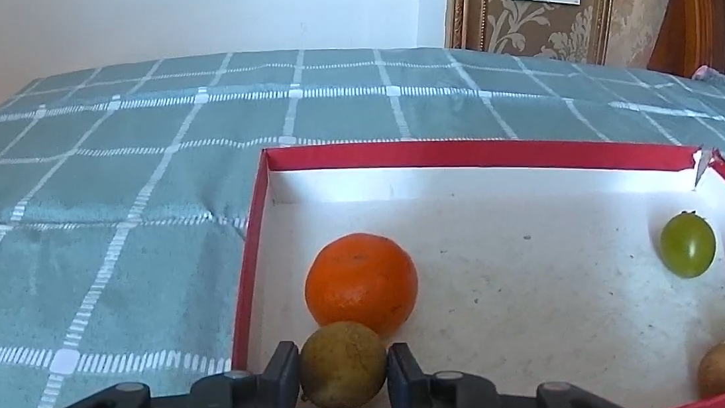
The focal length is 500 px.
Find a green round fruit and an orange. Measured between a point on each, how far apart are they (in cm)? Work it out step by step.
Green round fruit: at (688, 239), depth ~ 21.3 cm
Orange: at (364, 278), depth ~ 17.9 cm
Difference in the image plane ~ 17.3 cm
Depth difference = 21.3 - 17.9 = 3.4 cm
Total distance = sqrt(difference in the image plane**2 + depth difference**2) = sqrt(17.3**2 + 3.4**2) = 17.6 cm
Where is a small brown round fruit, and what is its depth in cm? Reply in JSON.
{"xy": [342, 359], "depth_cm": 13.9}
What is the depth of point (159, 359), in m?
0.19
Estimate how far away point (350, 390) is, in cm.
13.8
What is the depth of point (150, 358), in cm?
18.7
